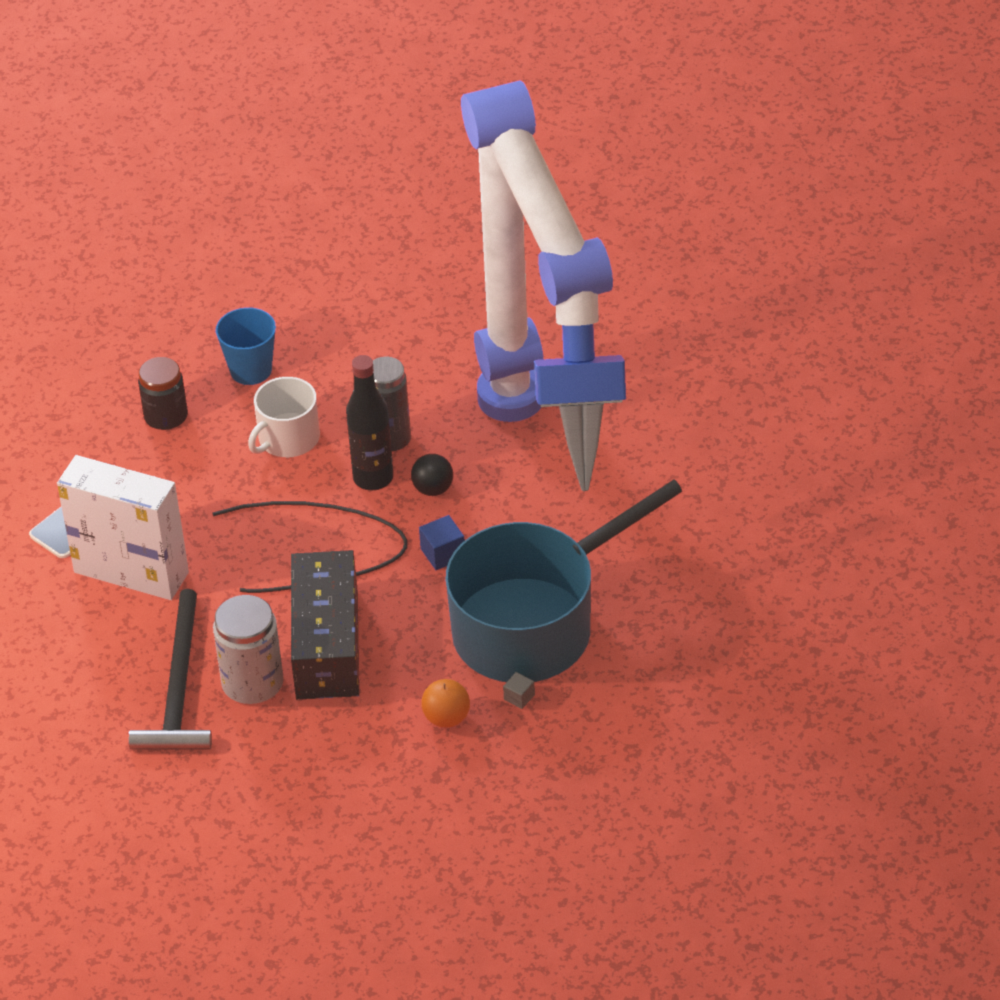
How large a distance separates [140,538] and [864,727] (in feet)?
3.393

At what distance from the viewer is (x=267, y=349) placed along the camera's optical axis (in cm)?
511.0

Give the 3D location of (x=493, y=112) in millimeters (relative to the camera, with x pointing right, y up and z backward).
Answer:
(-9, 526, -4667)

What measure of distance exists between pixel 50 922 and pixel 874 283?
5.409ft

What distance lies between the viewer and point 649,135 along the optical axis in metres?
5.516

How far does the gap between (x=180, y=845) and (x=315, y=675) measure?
30.7cm

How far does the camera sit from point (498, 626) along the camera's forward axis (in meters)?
4.802

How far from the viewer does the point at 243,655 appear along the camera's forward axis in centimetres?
464.6

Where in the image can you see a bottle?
[368,429]

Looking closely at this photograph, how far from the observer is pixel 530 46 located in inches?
223.73

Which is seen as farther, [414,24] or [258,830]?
[414,24]

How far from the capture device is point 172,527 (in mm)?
4799

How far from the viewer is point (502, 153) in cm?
469.0

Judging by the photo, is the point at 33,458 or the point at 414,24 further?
the point at 414,24

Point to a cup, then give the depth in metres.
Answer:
(247,344), 5.183 metres

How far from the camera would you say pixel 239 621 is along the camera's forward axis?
464.5 cm

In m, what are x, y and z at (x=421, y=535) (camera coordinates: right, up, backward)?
(-0.111, -0.050, -4.882)

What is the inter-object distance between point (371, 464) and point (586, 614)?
437 mm
